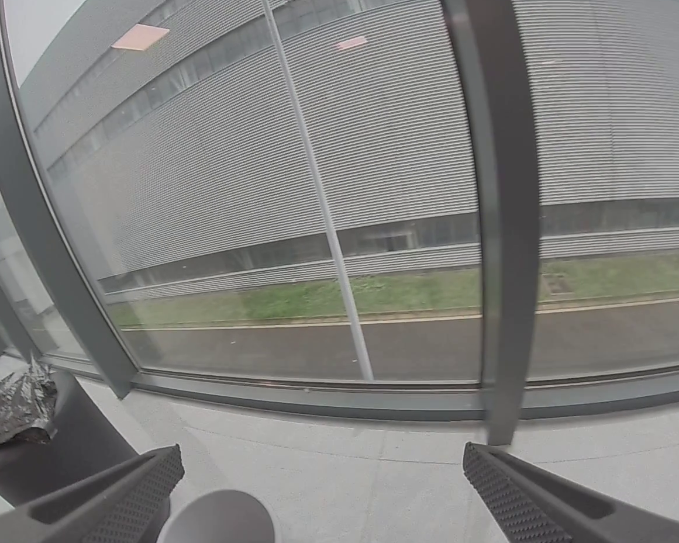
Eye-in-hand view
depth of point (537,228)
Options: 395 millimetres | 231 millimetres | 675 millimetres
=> 395 millimetres
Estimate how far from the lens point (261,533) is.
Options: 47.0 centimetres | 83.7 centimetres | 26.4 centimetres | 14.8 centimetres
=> 47.0 centimetres
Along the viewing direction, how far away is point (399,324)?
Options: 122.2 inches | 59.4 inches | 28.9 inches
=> 28.9 inches
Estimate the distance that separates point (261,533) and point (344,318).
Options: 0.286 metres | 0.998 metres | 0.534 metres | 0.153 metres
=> 0.534 metres
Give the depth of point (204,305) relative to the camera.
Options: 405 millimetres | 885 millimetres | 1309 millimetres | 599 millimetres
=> 885 millimetres
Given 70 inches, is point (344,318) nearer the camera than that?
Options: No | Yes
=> Yes
